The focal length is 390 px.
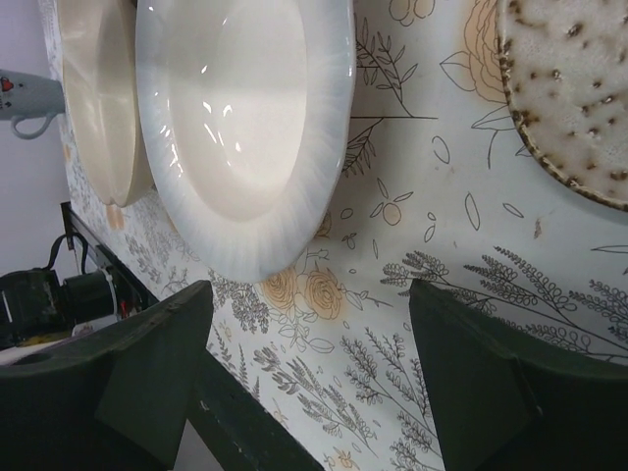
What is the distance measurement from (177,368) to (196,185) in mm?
137

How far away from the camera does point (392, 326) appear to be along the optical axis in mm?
171

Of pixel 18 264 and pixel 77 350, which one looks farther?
pixel 18 264

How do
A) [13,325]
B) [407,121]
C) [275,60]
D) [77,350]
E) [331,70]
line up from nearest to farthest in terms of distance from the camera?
[77,350] → [331,70] → [407,121] → [275,60] → [13,325]

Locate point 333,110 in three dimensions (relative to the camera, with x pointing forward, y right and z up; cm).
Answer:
(12.4, 0.6, 4.2)

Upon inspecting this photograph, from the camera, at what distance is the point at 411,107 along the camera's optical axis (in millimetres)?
143

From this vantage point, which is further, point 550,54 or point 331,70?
point 331,70

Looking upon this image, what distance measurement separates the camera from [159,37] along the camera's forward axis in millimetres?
218

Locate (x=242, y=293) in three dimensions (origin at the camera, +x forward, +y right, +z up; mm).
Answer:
(267, -50, -37)

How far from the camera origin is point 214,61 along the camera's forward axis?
22.1cm

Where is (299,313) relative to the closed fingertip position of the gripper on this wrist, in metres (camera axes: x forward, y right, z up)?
(0.072, -0.007, -0.023)

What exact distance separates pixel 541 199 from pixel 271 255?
4.04 inches

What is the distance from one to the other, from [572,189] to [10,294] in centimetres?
52.2

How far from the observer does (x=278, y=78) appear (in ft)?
0.626

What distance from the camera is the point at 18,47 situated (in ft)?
1.986

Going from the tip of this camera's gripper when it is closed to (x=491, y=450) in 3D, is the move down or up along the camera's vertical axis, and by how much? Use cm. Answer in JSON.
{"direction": "down", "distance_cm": 2.5}

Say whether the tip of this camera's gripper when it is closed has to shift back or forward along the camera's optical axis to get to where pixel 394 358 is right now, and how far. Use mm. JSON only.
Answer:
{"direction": "forward", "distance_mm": 24}

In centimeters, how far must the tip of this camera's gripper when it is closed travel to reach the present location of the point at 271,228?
3.5

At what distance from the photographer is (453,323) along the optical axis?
100mm

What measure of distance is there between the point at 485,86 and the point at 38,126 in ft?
2.311

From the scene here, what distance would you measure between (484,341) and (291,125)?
13.8 centimetres

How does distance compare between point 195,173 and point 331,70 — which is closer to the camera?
point 331,70

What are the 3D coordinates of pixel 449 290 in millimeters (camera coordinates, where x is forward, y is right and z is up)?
(146, 51, -19)

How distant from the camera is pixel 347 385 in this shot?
7.94 inches

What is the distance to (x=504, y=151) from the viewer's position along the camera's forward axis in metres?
0.121

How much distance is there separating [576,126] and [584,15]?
2.7 cm

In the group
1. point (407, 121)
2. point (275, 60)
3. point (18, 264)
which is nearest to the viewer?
point (407, 121)
